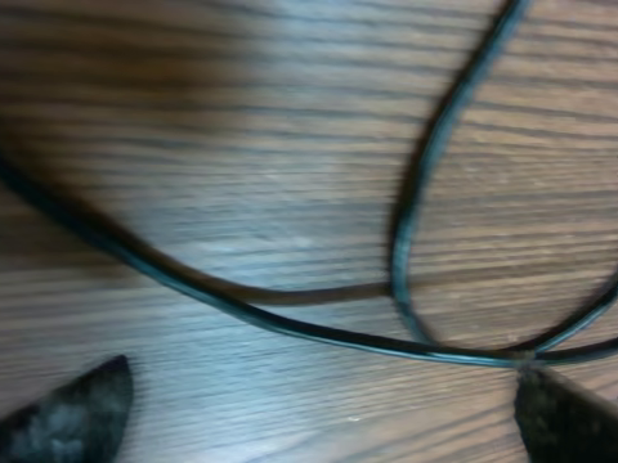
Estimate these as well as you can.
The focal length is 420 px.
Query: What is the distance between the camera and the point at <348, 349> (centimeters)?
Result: 14.0 cm
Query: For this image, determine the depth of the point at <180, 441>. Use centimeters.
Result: 14.1 cm
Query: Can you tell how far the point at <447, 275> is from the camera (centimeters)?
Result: 13.7 cm
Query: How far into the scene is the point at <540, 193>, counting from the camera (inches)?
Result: 5.1 in
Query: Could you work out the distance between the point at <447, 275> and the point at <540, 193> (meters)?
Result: 0.040 m
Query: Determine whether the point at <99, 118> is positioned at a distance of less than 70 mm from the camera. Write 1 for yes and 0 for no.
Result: 0
